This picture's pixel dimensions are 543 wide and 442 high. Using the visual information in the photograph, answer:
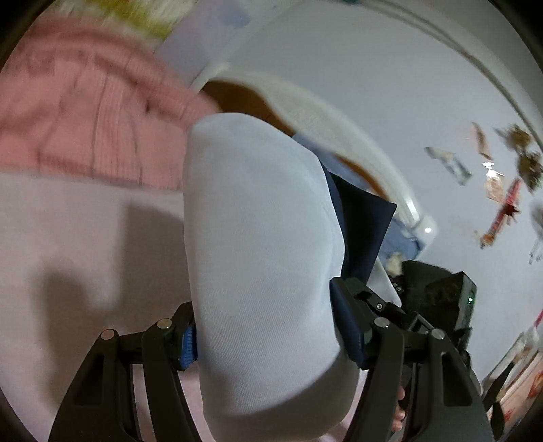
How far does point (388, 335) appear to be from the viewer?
6.3 cm

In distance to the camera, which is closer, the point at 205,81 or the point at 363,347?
the point at 363,347

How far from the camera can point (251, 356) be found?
71 millimetres

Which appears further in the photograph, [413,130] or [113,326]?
[413,130]

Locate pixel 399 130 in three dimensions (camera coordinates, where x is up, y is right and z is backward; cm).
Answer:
(42.8, 58.1, -73.4)

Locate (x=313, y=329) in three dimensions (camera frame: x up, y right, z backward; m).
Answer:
(-0.044, 0.019, -0.081)

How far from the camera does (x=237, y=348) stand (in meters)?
0.073

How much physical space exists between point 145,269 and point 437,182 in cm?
107.5

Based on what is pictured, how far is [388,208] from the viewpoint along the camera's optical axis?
0.178 metres

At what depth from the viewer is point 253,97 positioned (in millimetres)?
876

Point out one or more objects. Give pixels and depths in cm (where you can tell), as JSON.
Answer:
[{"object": "pink blanket", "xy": [84, 112]}, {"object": "pale blue-white garment", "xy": [258, 245], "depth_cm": 9.5}]

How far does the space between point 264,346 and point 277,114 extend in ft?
3.100

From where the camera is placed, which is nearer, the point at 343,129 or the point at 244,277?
the point at 244,277

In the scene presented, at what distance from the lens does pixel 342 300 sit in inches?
3.60

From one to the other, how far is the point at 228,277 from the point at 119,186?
37.1 centimetres

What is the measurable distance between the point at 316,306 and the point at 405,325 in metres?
0.097

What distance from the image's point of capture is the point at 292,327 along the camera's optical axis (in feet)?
0.259

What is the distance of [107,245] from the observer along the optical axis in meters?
0.229
